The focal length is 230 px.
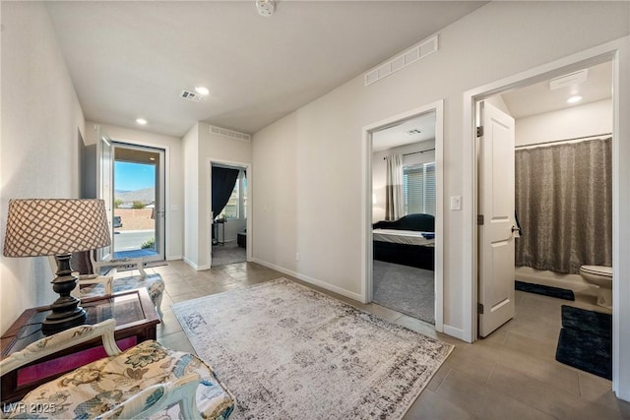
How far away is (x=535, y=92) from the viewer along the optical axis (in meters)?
2.84

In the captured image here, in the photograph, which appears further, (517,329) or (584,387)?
(517,329)

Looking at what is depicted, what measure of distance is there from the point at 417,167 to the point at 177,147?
5.55 meters

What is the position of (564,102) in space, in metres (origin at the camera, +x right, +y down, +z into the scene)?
(3.28, -1.41, 3.08)

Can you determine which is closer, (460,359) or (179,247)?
(460,359)

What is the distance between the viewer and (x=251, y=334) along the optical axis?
2051mm

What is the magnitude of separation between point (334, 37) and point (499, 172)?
2.01m

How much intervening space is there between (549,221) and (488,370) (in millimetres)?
2922

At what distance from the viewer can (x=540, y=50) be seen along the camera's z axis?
1631 mm

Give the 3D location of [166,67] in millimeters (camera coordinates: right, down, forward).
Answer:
(-1662, -1602, 2627)

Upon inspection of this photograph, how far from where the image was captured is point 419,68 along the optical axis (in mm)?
2264

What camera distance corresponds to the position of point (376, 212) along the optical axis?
6371 millimetres

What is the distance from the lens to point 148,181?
4.98m

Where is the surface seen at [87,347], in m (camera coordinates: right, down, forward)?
(-1.04, 0.63, 1.07)

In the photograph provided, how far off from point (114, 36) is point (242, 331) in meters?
2.95

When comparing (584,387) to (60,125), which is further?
(60,125)

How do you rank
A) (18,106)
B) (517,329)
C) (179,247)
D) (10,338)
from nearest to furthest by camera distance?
(10,338)
(18,106)
(517,329)
(179,247)

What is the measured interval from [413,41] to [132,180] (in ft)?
18.0

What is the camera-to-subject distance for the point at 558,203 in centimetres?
329

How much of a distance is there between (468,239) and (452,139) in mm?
878

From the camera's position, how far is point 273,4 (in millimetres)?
1819

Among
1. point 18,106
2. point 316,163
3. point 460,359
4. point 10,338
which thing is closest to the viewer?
point 10,338

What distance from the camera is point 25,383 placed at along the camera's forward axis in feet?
2.97
